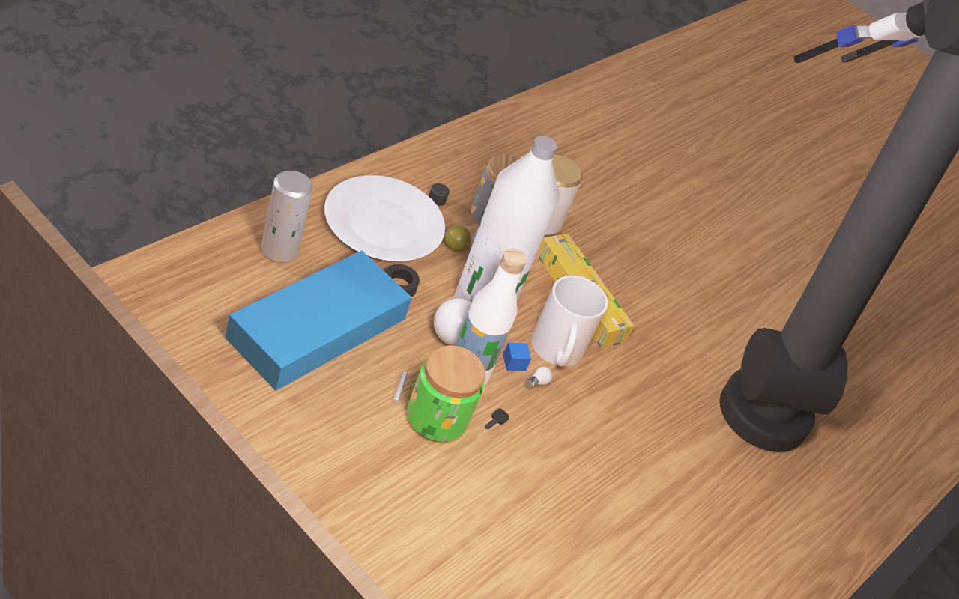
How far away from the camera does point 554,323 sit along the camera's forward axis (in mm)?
1704

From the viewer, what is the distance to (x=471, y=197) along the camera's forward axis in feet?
6.403

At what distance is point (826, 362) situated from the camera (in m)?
1.662

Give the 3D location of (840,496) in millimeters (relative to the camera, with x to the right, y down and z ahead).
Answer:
(507, 277, 1721)

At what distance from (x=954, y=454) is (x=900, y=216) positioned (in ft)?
1.676

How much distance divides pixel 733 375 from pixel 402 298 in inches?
19.51

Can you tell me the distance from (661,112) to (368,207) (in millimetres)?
672

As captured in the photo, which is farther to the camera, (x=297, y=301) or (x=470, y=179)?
(x=470, y=179)

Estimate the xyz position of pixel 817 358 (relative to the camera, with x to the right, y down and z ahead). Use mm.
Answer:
(454, 79, 1652)

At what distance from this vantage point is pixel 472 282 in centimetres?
171.7

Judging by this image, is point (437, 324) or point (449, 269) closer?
point (437, 324)

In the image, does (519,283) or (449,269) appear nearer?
(519,283)

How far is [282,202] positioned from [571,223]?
0.519m

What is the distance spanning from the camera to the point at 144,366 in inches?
52.81

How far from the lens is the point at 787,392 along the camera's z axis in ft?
5.493

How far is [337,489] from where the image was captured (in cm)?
150.6

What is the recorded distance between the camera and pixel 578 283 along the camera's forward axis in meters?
1.739
